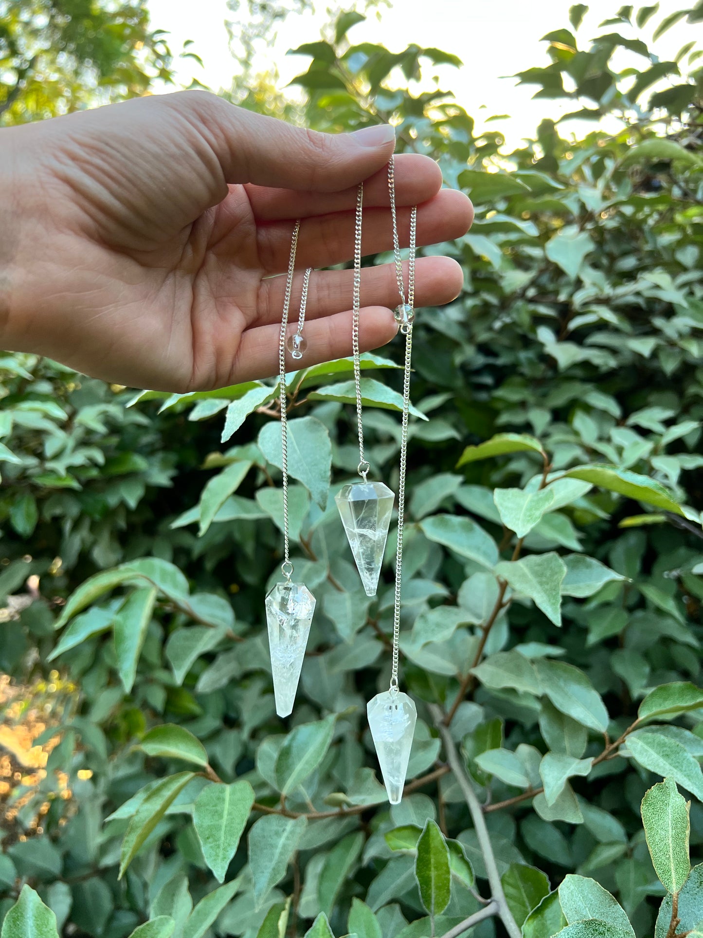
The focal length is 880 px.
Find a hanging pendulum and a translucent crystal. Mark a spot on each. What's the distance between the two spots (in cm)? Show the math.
Hanging pendulum: pixel (395, 701), depth ~ 30.1 cm
Translucent crystal: pixel (288, 639), depth ~ 30.6 cm
Difference across the image ~ 4.2 cm
Depth difference = 30.6 - 30.1 = 0.5 cm
Total distance = sqrt(difference across the image**2 + depth difference**2) = sqrt(4.2**2 + 0.5**2) = 4.2 cm
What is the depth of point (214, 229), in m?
0.347
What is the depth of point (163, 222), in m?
0.317
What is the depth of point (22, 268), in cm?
29.5
